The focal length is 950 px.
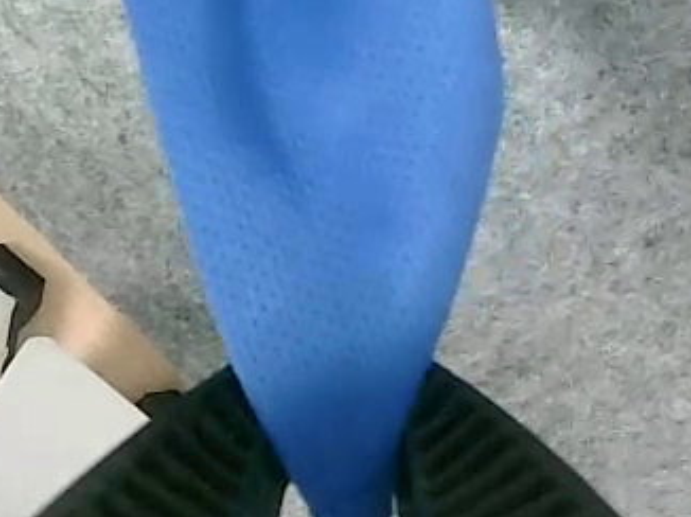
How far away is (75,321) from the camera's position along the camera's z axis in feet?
0.788

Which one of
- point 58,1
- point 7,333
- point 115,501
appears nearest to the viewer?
point 115,501

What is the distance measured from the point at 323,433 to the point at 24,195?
12.5 centimetres

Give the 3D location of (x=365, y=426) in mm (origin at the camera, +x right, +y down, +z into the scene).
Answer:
(3, 21, 121)

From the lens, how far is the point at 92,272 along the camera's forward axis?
0.740ft

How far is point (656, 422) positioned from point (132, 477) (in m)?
0.166

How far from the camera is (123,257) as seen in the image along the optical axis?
22.3 centimetres

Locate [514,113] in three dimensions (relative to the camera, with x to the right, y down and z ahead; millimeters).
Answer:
(36, -31, 198)

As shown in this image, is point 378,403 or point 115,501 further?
point 378,403

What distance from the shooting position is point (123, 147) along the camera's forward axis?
211 millimetres

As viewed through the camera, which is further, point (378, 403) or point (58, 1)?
point (58, 1)

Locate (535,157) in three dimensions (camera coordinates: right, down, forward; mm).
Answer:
(41, -22, 203)

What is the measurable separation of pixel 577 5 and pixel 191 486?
12.7cm

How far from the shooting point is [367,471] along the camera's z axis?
12.4cm

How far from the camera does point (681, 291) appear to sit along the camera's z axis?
21.6 cm

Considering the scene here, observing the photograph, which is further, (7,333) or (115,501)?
(7,333)

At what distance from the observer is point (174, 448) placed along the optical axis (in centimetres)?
10.8

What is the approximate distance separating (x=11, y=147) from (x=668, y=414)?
165 mm

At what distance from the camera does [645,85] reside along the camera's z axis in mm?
193

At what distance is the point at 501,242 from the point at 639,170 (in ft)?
0.112

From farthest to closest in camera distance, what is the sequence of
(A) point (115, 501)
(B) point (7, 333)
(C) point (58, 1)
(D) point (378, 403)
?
(B) point (7, 333)
(C) point (58, 1)
(D) point (378, 403)
(A) point (115, 501)

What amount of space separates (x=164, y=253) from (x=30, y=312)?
0.130ft

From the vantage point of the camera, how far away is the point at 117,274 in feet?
0.739
